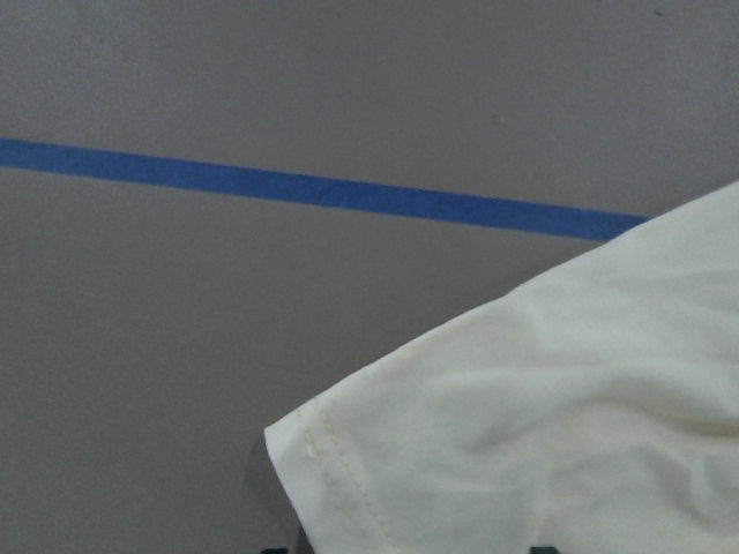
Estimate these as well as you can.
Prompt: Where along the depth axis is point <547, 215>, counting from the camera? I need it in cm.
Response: 17.2 cm

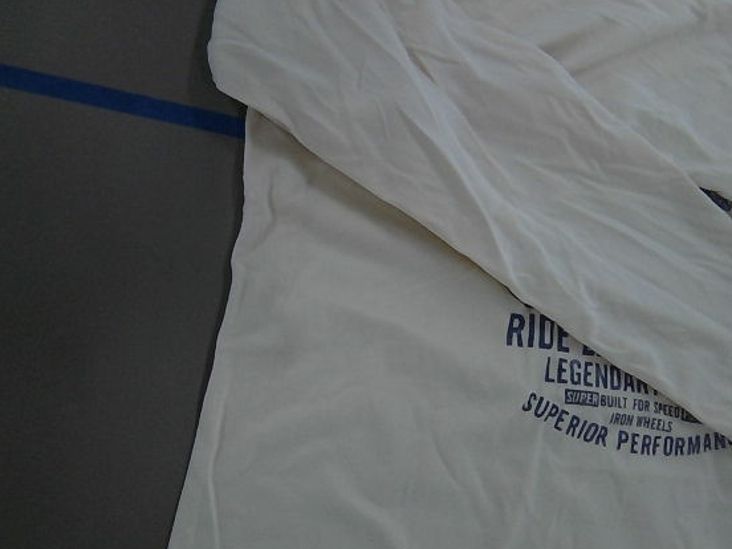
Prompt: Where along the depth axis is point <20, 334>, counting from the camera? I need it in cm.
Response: 25.8 cm

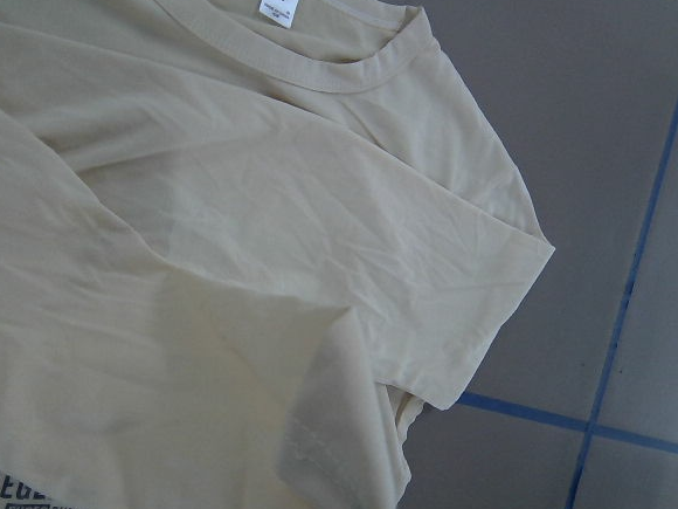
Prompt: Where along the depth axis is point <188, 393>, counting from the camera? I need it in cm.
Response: 28.4 cm

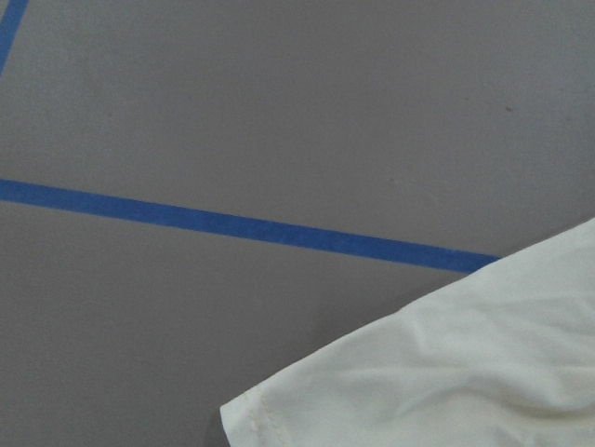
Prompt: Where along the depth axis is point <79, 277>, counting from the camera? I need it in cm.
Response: 19.0 cm

